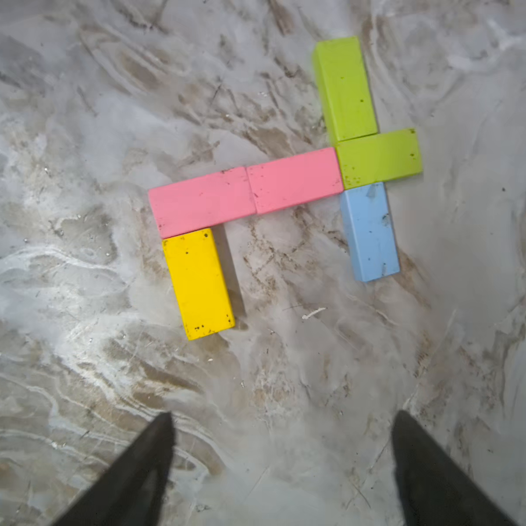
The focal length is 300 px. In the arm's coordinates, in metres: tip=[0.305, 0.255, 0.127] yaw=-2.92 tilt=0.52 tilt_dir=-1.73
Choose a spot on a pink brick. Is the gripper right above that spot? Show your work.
Pink brick: pixel (204, 201)
Spot straight below the gripper: (252, 341)
Offset right in the picture: about -0.032 m
Offset up in the picture: about 0.085 m
Picture right, in the arm's axes = (cos(yaw), sin(yaw)) = (cos(-2.92), sin(-2.92)) = (-0.976, -0.220)
Picture up, in the arm's axes = (-sin(yaw), cos(yaw)) = (0.220, -0.976)
Move = offset right * picture right + offset up * picture up = -0.032 * (-0.976, -0.220) + 0.085 * (0.220, -0.976) = (0.050, -0.076) m
Target = tip + move = (0.305, 0.255) + (0.050, -0.076) = (0.355, 0.179) m
Length of the move = sqrt(0.050^2 + (-0.076)^2) = 0.091 m
Lined up (within 0.02 m)? 0.091 >= 0.02, so no
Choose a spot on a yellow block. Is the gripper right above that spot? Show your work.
Yellow block: pixel (192, 258)
Spot straight below the gripper: (252, 341)
Offset right in the picture: about -0.039 m
Offset up in the picture: about 0.053 m
Picture right, in the arm's axes = (cos(yaw), sin(yaw)) = (cos(-2.92), sin(-2.92)) = (-0.976, -0.220)
Picture up, in the arm's axes = (-sin(yaw), cos(yaw)) = (0.220, -0.976)
Move = offset right * picture right + offset up * picture up = -0.039 * (-0.976, -0.220) + 0.053 * (0.220, -0.976) = (0.050, -0.043) m
Target = tip + move = (0.305, 0.255) + (0.050, -0.043) = (0.355, 0.212) m
Length of the move = sqrt(0.050^2 + (-0.043)^2) = 0.066 m
Lined up (within 0.02 m)? 0.066 >= 0.02, so no
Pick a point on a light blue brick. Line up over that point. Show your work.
Light blue brick: pixel (367, 225)
Spot straight below the gripper: (252, 341)
Offset right in the picture: about 0.076 m
Offset up in the picture: about 0.075 m
Picture right, in the arm's axes = (cos(yaw), sin(yaw)) = (cos(-2.92), sin(-2.92)) = (-0.976, -0.220)
Picture up, in the arm's axes = (-sin(yaw), cos(yaw)) = (0.220, -0.976)
Move = offset right * picture right + offset up * picture up = 0.076 * (-0.976, -0.220) + 0.075 * (0.220, -0.976) = (-0.058, -0.090) m
Target = tip + move = (0.305, 0.255) + (-0.058, -0.090) = (0.247, 0.165) m
Length of the move = sqrt((-0.058)^2 + (-0.090)^2) = 0.107 m
Lined up before the move (within 0.02 m)? 0.107 >= 0.02, so no
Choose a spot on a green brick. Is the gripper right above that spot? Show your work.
Green brick: pixel (338, 59)
Spot straight below the gripper: (252, 341)
Offset right in the picture: about 0.052 m
Offset up in the picture: about 0.176 m
Picture right, in the arm's axes = (cos(yaw), sin(yaw)) = (cos(-2.92), sin(-2.92)) = (-0.976, -0.220)
Picture up, in the arm's axes = (-sin(yaw), cos(yaw)) = (0.220, -0.976)
Move = offset right * picture right + offset up * picture up = 0.052 * (-0.976, -0.220) + 0.176 * (0.220, -0.976) = (-0.012, -0.183) m
Target = tip + move = (0.305, 0.255) + (-0.012, -0.183) = (0.293, 0.072) m
Length of the move = sqrt((-0.012)^2 + (-0.183)^2) = 0.183 m
Lined up (within 0.02 m)? 0.183 >= 0.02, so no
